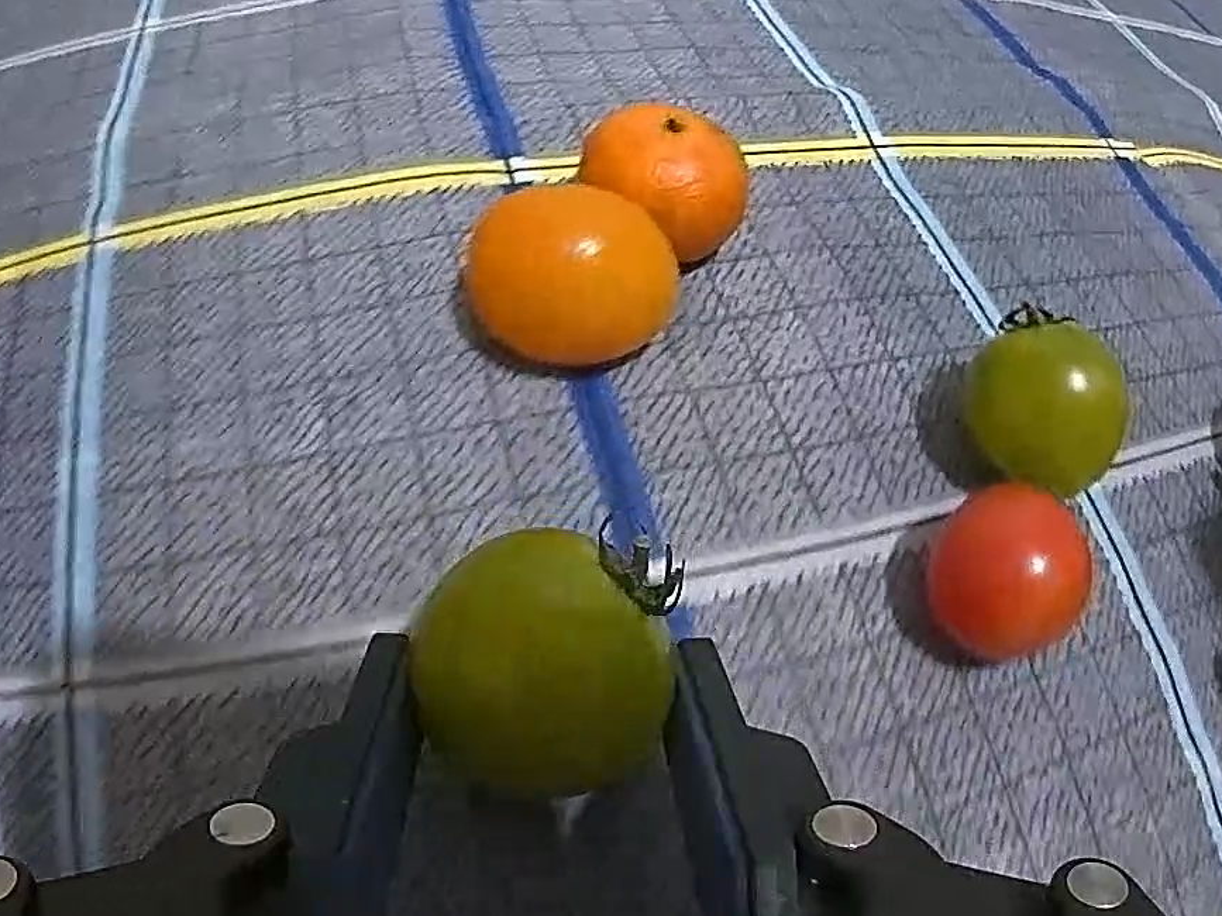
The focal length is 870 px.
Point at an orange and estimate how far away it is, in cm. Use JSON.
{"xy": [570, 271], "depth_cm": 15.1}
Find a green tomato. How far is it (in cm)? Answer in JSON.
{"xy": [1046, 399], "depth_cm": 14.0}
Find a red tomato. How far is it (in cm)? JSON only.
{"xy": [1008, 564], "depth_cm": 12.5}
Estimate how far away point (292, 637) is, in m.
0.138
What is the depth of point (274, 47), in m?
0.234
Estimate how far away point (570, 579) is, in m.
0.102
